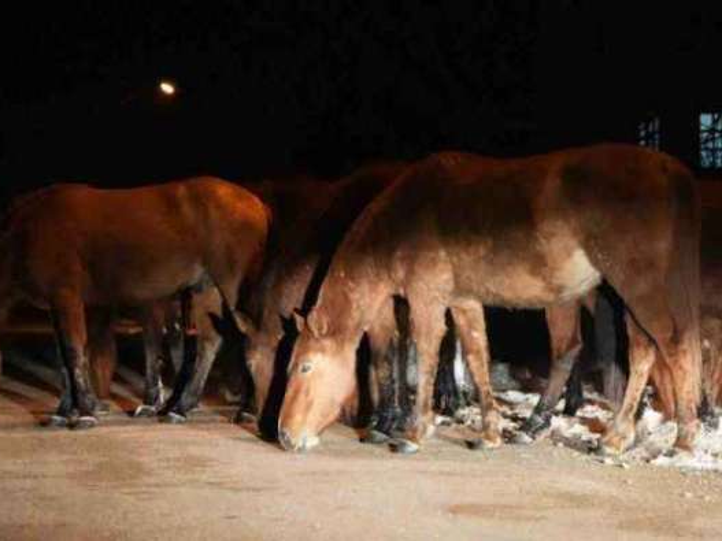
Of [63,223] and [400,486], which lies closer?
[400,486]

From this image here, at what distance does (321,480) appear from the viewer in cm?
956

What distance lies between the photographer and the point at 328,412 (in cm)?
1151

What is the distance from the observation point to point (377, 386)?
522 inches

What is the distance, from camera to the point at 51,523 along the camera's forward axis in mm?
7960

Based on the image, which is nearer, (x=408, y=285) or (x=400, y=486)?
(x=400, y=486)

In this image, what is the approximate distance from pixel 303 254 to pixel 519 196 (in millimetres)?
2901

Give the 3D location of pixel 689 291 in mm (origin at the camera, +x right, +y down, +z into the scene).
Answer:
(2723, 170, 10827)

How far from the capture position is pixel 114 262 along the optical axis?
1467 cm

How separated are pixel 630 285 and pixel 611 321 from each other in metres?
2.83

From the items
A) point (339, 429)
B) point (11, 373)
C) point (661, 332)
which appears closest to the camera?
point (661, 332)

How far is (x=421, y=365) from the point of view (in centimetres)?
1175

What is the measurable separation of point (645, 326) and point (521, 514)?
303 centimetres

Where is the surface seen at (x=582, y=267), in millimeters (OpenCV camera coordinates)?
(1865, -23, 11009)

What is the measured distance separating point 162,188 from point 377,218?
3.92 m

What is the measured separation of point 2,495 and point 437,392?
261 inches

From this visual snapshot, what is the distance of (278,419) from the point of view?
11753 millimetres

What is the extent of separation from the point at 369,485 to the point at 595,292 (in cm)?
494

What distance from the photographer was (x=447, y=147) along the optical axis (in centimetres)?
3025

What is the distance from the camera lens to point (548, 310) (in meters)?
12.7

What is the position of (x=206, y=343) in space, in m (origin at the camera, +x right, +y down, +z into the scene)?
(-1.74, 0.82, 14.80)

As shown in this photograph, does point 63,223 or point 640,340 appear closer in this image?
point 640,340

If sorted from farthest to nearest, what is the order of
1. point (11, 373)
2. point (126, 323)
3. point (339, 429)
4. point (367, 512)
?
point (126, 323)
point (11, 373)
point (339, 429)
point (367, 512)
